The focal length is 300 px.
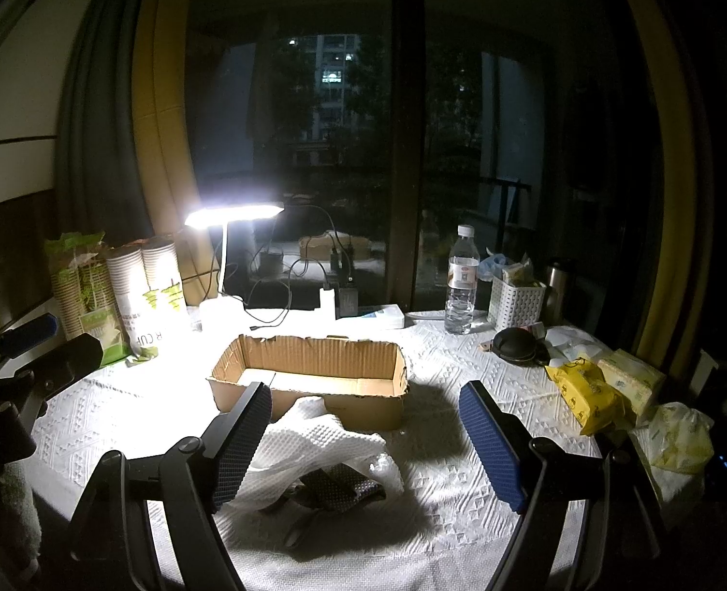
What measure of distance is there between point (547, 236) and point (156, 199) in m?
0.999

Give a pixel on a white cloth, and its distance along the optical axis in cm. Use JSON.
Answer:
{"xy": [312, 446], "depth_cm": 25.7}

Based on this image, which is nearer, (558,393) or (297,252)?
(558,393)

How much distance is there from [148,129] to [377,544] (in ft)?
2.573

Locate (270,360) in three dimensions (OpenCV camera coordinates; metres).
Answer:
(-0.153, 0.107, 0.468)

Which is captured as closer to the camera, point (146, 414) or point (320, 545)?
point (320, 545)

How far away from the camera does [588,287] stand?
2.517ft

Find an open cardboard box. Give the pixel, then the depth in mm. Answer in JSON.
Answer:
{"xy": [316, 374], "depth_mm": 469}

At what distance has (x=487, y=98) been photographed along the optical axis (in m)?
0.585

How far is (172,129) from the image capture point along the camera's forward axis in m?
0.460

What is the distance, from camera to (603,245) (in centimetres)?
73.6

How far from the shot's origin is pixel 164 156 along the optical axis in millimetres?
480

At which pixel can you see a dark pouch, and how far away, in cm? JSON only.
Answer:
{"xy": [517, 345], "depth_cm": 48.9}

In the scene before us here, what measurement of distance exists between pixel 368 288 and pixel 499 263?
32.4 cm

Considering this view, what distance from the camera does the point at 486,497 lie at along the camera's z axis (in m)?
0.254

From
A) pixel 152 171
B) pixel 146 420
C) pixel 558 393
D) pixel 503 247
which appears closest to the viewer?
pixel 146 420

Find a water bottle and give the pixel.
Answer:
[461, 282]

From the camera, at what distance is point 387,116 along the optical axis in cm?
61.2

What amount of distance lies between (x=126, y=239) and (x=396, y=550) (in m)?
0.747

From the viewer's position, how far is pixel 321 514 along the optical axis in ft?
0.799

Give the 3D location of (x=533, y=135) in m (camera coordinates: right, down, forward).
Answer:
(0.458, -0.437, 0.624)

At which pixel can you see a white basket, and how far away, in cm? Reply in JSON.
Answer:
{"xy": [515, 301], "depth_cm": 56.1}
